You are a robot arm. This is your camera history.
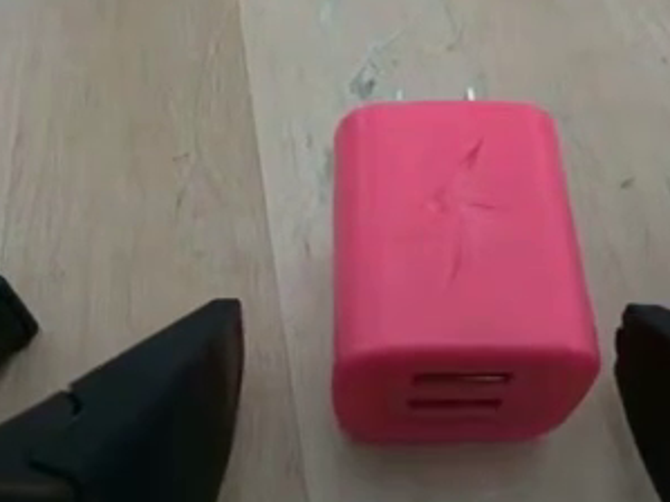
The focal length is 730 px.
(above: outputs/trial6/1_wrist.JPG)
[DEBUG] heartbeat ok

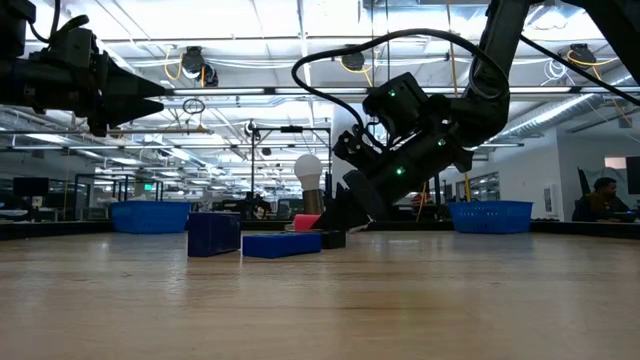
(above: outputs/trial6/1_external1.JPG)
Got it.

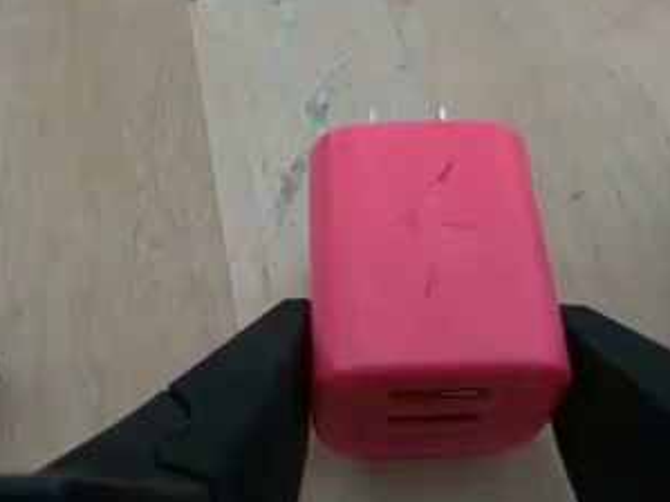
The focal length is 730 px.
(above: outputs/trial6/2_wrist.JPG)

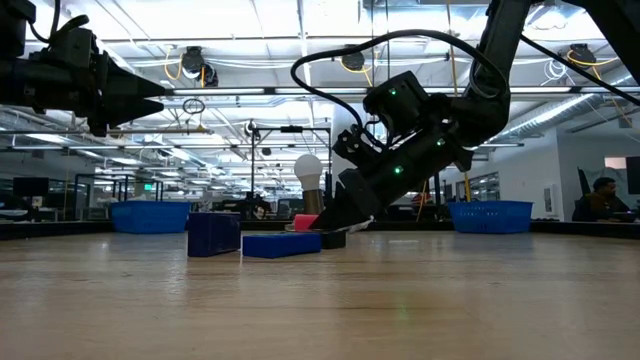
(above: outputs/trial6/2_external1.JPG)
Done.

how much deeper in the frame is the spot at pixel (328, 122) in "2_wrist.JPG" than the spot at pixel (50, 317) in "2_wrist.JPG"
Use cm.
2.4 centimeters
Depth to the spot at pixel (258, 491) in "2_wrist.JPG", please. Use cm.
7.3 centimeters
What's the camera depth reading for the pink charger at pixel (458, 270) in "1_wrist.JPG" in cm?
8.5 centimeters
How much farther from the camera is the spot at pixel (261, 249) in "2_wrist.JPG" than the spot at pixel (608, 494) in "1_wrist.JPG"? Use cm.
2.8 centimeters
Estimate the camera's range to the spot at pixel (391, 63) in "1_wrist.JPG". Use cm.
15.2 centimeters
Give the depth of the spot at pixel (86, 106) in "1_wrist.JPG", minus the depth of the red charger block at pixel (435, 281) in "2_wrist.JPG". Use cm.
5.9 centimeters
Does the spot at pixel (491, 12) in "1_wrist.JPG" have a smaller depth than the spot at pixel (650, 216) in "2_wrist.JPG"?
Nope
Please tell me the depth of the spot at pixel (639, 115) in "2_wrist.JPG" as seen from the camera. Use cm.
14.8 centimeters
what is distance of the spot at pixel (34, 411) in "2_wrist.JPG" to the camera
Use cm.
11.5 centimeters
